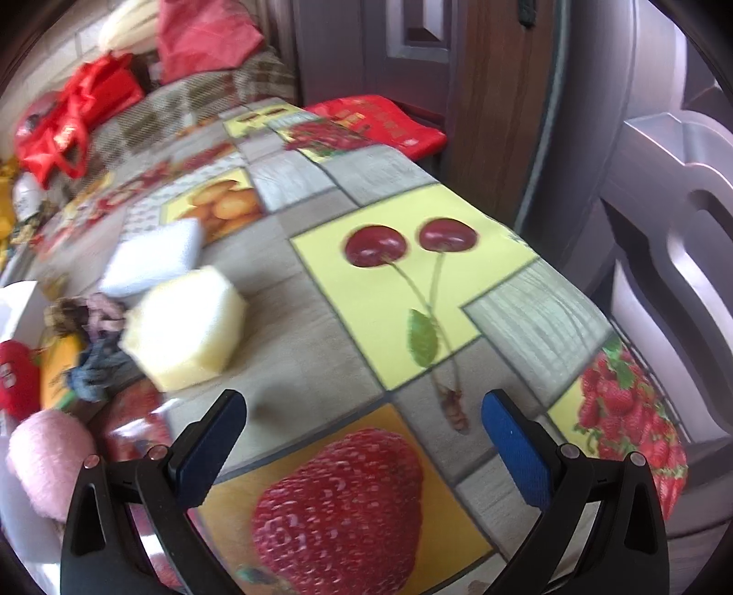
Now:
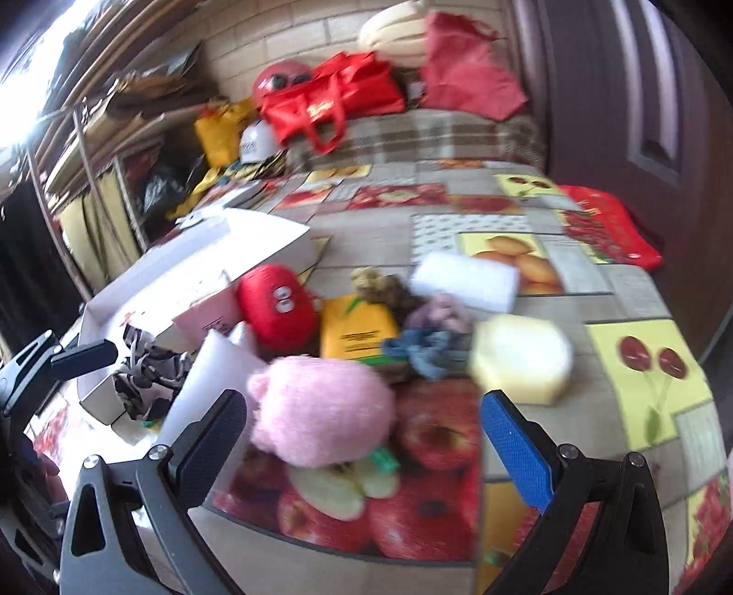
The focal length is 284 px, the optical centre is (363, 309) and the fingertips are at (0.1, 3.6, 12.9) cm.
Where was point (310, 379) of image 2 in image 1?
[19, 447]
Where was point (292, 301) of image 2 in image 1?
[13, 374]
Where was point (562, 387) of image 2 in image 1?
[225, 345]
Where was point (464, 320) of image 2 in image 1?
[115, 316]
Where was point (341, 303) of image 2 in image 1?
[49, 349]
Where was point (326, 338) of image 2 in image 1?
[44, 391]
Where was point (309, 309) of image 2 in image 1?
[32, 368]
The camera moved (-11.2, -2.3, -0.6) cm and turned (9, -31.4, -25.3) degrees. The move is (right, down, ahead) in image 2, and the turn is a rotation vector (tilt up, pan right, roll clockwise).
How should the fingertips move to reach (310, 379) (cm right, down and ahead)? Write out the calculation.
Same point in image 1: (19, 447)
Lens distortion: too large to triangulate
Depth by eye ≈ 12.1 cm
Right of the camera = (x - centre x) × depth / focal length = (310 - 363) × 12.1 / 284 = -2.3 cm
Down from the camera = (y - centre y) × depth / focal length = (379 - 309) × 12.1 / 284 = 3.0 cm
Offset = (right, down, depth) - fingertips = (-2.3, 3.0, 12.1) - (0.1, 3.6, 12.9) = (-2.4, -0.6, -0.8) cm
Would the fingertips close on that exact spot? maybe
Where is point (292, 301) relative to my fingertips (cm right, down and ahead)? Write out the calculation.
Same point in image 1: (13, 374)
Lens distortion: too large to triangulate
Depth by eye ≈ 17.3 cm
Right of the camera = (x - centre x) × depth / focal length = (292 - 363) × 17.3 / 284 = -4.3 cm
Down from the camera = (y - centre y) × depth / focal length = (301 - 309) × 17.3 / 284 = -0.5 cm
Offset = (right, down, depth) - fingertips = (-4.3, -0.5, 17.3) - (0.1, 3.6, 12.9) = (-4.4, -4.1, 4.4) cm
Would the fingertips close on that exact spot? no
